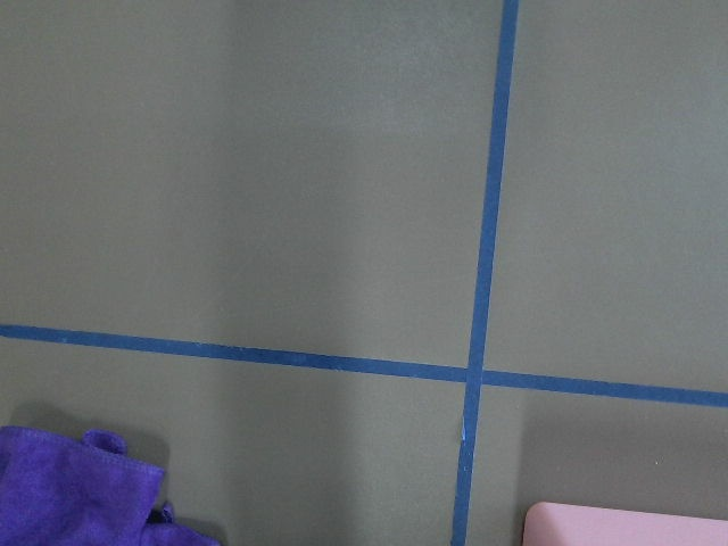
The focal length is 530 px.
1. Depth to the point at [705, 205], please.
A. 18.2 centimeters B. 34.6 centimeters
B. 34.6 centimeters
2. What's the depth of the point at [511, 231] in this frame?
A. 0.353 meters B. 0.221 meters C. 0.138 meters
A. 0.353 meters
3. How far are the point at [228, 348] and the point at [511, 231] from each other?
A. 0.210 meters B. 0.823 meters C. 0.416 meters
A. 0.210 meters
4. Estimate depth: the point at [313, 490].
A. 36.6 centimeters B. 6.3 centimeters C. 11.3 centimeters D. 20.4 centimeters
A. 36.6 centimeters
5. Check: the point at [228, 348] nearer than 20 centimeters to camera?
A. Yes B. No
B. No
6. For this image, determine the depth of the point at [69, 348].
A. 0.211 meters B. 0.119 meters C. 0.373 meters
C. 0.373 meters
